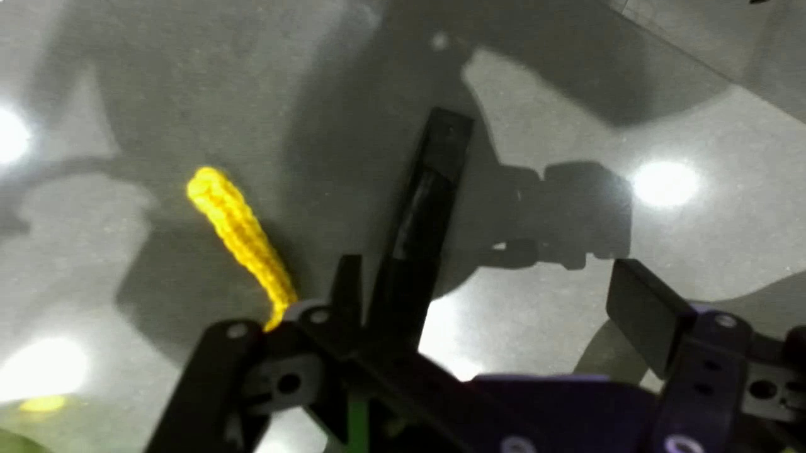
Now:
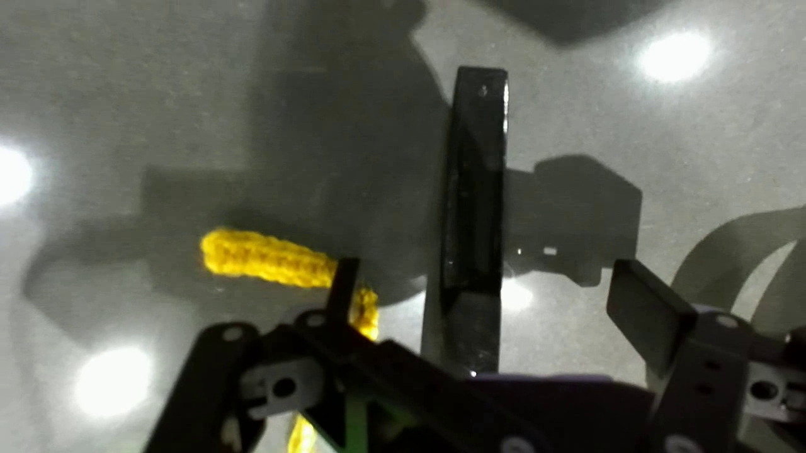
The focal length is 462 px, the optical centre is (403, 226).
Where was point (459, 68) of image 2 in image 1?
[433, 108]
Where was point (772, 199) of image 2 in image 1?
[687, 289]
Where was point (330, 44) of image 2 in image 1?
[327, 59]
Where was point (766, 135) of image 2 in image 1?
[687, 230]
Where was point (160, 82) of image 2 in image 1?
[172, 53]
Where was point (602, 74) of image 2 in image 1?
[554, 142]
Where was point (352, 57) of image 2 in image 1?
[344, 75]
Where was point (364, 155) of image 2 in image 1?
[334, 160]
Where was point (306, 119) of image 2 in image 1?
[291, 117]
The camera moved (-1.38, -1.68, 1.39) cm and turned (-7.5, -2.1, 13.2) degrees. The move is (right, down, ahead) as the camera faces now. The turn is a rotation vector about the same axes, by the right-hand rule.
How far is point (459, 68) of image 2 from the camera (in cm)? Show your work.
Match in image 1: (433, 108)
Lens distortion: small
Corrected for the turn = (433, 108) rotated by (7.5, 2.1, -13.2) degrees = (415, 35)
Shift in x = 415 − 459 = -44 px
Pixels from centre = 415 − 403 = 12 px
Depth = (focal length × move right − pixels from centre × move ahead) / shift = (462 × (-1.38) − 12 × 1.39) / (-44) = (-637.56 − 16.68) / (-44) = -654.24 / (-44) = 14.9 cm
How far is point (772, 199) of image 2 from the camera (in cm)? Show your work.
Match in image 1: (687, 289)
Lens distortion: small
Corrected for the turn = (687, 289) rotated by (7.5, 2.1, -13.2) degrees = (711, 160)
Shift in x = 711 − 772 = -61 px
Pixels from centre = 711 − 403 = 308 px
Depth = (focal length × move right − pixels from centre × move ahead) / shift = (462 × (-1.38) − 308 × 1.39) / (-61) = (-637.56 − 428.12) / (-61) = -1065.68 / (-61) = 17.5 cm
